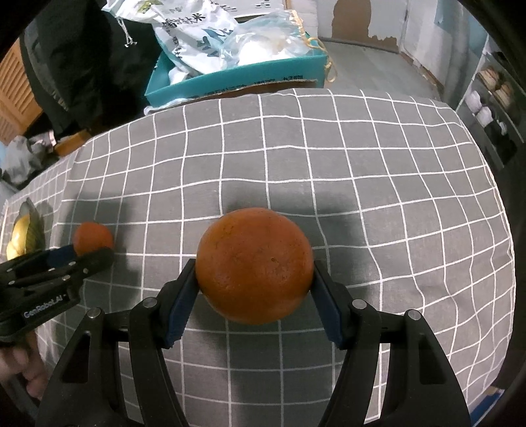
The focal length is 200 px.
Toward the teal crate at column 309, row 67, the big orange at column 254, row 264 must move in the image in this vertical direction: up.
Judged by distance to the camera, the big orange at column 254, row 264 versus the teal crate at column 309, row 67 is closer.
